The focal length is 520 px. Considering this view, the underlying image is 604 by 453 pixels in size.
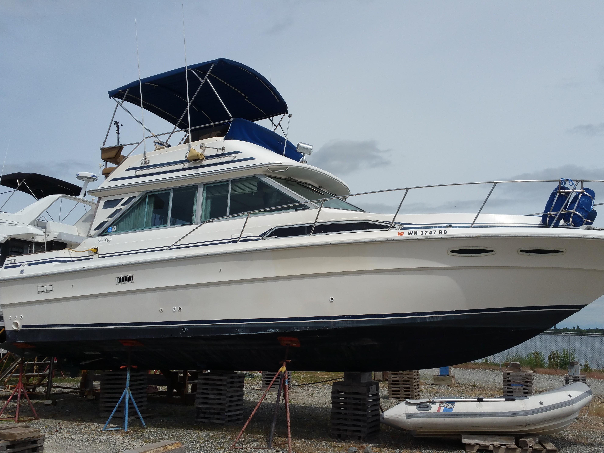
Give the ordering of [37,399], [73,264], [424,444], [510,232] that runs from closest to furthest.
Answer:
[510,232] → [424,444] → [73,264] → [37,399]

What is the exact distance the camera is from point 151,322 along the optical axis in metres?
7.23

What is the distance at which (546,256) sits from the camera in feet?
18.5

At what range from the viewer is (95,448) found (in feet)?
21.3

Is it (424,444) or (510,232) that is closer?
(510,232)

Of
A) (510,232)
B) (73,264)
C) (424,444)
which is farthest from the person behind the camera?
(73,264)

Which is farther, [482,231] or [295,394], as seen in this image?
[295,394]

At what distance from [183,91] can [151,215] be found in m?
2.28

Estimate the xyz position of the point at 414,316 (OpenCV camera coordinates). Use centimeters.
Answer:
(129, 103, 592)

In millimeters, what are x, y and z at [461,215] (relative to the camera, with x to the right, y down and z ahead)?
(1862, -133, 6057)

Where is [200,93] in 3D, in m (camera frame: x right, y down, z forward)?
(-1.74, -2.27, 9.03)

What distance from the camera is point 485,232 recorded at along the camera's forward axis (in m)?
5.53

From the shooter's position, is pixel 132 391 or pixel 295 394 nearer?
pixel 132 391

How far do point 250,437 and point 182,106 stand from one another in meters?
5.62

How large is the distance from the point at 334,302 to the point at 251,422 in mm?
3202

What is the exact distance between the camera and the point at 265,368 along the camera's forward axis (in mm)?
7442

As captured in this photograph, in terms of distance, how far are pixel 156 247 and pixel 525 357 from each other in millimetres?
19525

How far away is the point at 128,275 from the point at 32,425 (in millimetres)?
2883

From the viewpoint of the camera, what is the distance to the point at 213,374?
7.87 m

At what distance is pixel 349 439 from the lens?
6876 mm

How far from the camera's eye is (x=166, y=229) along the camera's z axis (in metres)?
7.65

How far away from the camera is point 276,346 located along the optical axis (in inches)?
264

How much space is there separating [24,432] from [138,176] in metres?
4.05
